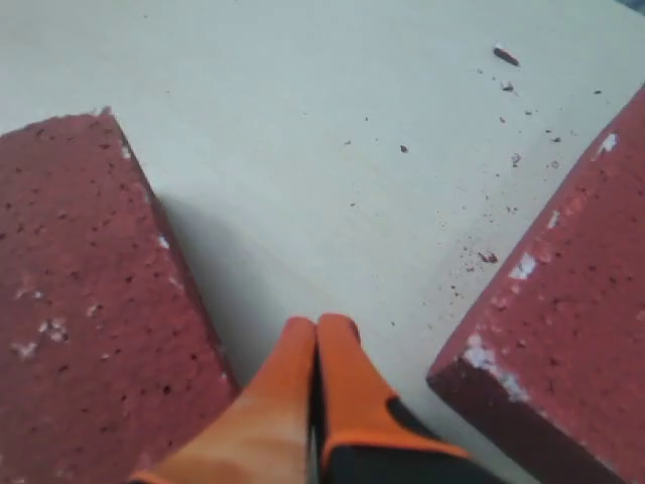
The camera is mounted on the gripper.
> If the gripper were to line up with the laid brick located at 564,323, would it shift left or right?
right
